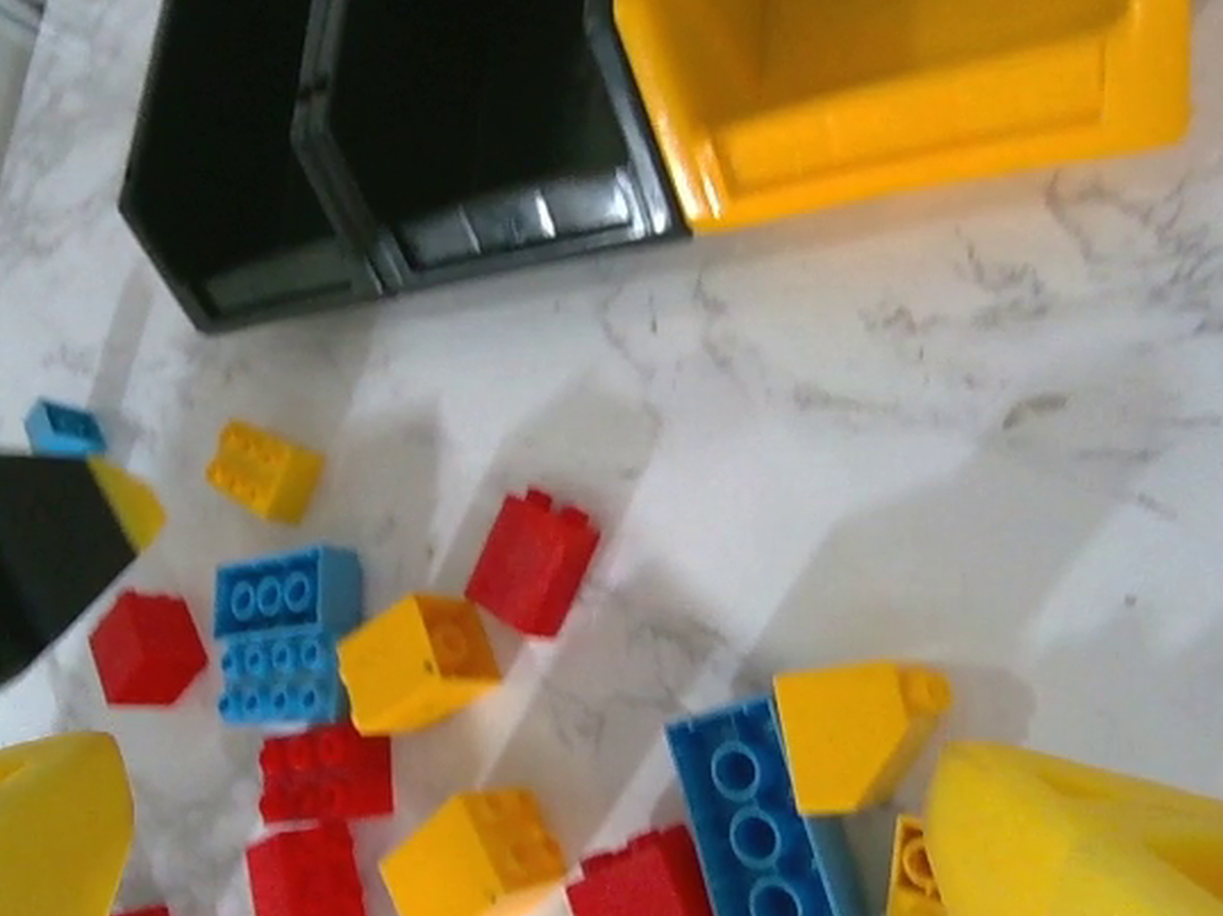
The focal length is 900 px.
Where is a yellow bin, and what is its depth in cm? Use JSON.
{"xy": [837, 44], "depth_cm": 27.7}
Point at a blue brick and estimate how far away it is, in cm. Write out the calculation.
Location: (787, 898)
Opposite edges: (702, 863), (840, 825)
Apparent size = sqrt((840 - 702)^2 + (863 - 825)^2) = 143 px
True size ≈ 3.5 cm
Distance = focal length * true size / apparent size = 900 * 3.5 / 143 = 22.0 cm
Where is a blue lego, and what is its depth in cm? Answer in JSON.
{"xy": [60, 430], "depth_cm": 47.3}
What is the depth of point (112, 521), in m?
0.271
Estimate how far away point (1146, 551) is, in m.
0.204
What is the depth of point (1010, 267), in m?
0.236
